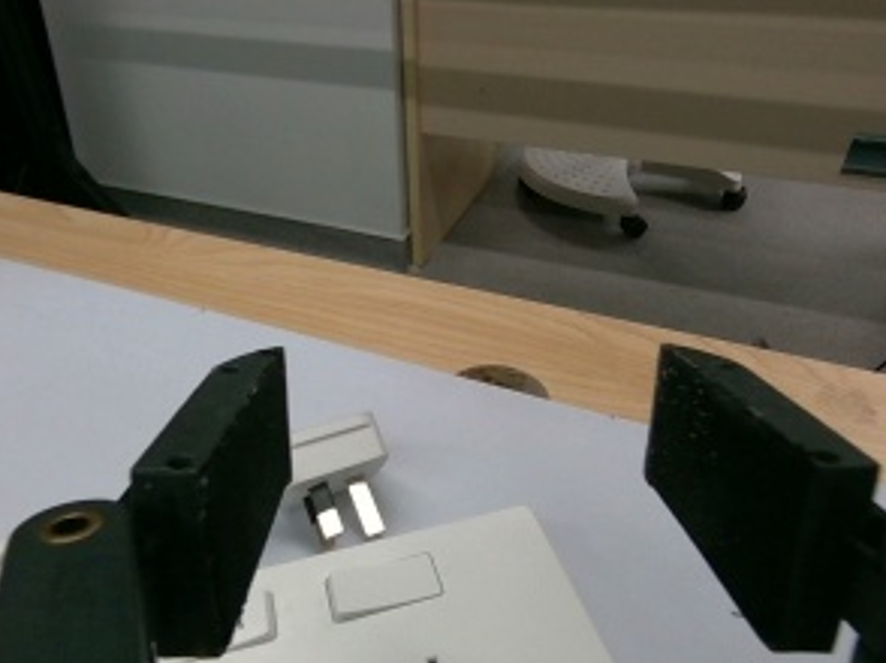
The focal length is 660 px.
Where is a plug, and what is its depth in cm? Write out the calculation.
Position in the image: (339, 450)
Edge pixels: (334, 538), (339, 423)
Size in pixels = √((339 − 334)² + (538 − 423)²) = 115 px
True size ≈ 3.5 cm
Distance from the camera = focal length × true size / size in pixels = 660 × 3.5 / 115 = 20.1 cm
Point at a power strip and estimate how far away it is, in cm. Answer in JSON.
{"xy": [426, 622], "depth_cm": 16.6}
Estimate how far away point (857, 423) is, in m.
0.283
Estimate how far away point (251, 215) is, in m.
1.593
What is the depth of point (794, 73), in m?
1.087
